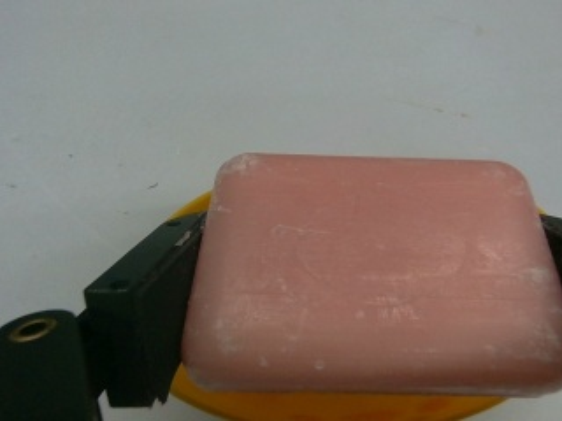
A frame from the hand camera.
Does a 7.7 cm opening suffice to grasp the pink soap bar near (x=378, y=283) across its width? Return a boolean.
True
How long would the pink soap bar near (x=378, y=283) be if I held it up to a ruler? Answer in centimetres.
Approx. 7.2 cm
Camera-to-pink soap bar near (x=378, y=283) range? Answer in centimetres.
Approx. 7.3 cm
